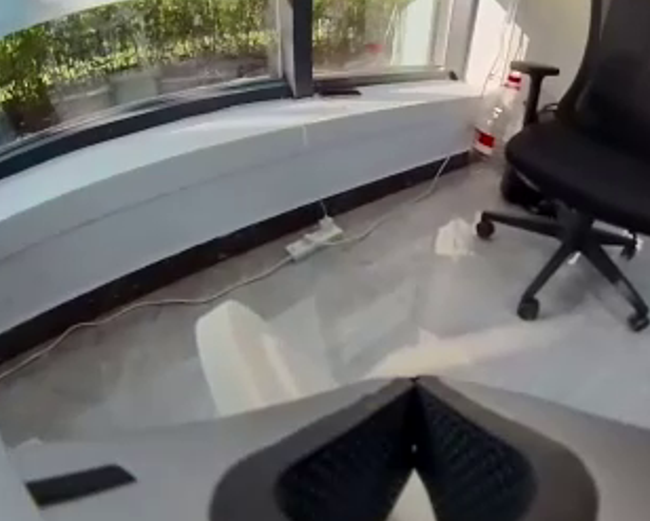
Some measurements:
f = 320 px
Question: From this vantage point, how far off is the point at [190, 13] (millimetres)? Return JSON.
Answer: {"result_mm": 853}

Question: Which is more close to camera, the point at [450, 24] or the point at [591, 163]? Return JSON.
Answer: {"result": "point at [591, 163]"}

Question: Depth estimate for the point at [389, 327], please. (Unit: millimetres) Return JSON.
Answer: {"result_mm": 817}

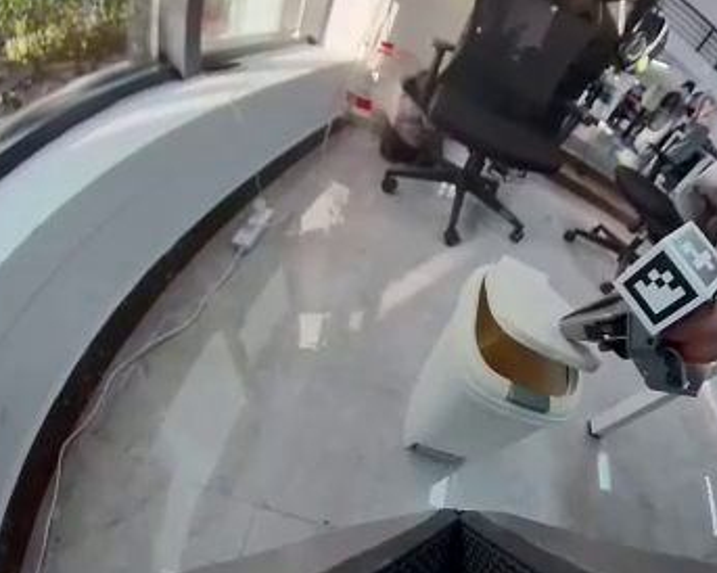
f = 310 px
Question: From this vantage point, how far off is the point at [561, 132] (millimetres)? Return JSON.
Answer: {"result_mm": 1088}

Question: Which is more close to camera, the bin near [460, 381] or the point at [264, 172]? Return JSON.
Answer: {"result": "bin near [460, 381]"}

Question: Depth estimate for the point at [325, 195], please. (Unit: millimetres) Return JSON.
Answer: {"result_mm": 1257}

